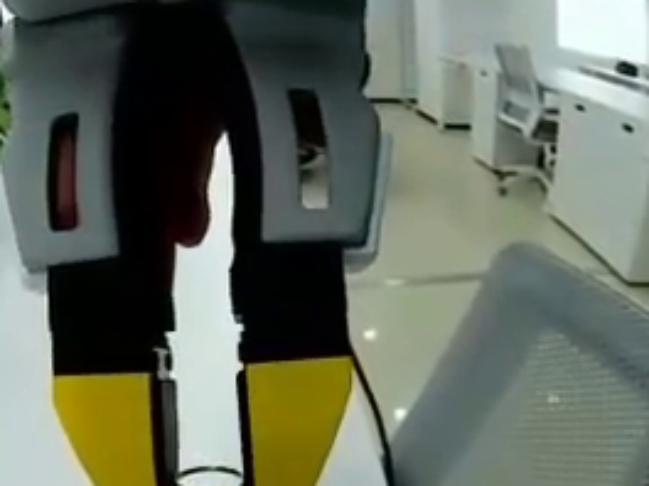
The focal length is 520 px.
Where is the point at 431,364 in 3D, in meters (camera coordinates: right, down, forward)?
(0.355, 0.381, 1.643)

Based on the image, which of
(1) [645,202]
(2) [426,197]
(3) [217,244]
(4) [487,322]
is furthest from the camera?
(2) [426,197]

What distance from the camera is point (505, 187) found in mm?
3118

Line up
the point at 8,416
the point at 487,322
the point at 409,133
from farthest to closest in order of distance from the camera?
1. the point at 409,133
2. the point at 8,416
3. the point at 487,322

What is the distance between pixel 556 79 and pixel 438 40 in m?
1.91

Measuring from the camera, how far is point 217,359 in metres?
0.41

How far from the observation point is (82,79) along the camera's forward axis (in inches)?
3.92

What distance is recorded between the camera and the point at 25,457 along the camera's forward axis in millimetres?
302

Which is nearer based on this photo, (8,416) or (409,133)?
(8,416)

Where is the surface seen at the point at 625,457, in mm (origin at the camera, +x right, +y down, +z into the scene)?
(149, 90, 204)

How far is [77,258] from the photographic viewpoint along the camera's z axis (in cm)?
9.4

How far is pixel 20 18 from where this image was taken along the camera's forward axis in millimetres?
95

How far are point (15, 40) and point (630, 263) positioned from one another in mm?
2453

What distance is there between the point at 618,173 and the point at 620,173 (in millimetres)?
14

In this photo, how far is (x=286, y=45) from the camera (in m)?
0.11

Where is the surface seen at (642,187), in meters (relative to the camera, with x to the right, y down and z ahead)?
(1.377, -0.309, 1.945)

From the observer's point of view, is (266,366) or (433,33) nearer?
(266,366)

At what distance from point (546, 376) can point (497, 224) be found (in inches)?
101.26

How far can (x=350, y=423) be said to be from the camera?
35.1 cm

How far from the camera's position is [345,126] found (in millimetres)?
107

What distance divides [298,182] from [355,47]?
0.04 m

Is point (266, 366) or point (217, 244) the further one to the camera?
point (217, 244)

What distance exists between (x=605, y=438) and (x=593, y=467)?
0.64 inches
